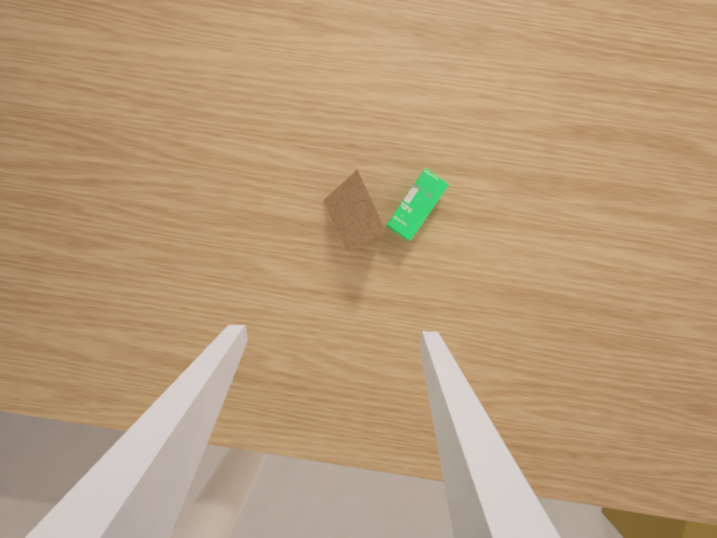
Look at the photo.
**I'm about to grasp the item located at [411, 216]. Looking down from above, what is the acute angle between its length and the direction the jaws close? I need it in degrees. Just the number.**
58

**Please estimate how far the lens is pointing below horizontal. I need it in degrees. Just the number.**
85

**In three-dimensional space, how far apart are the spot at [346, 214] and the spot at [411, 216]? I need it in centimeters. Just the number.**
7.9

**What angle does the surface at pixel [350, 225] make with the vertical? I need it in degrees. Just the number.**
29

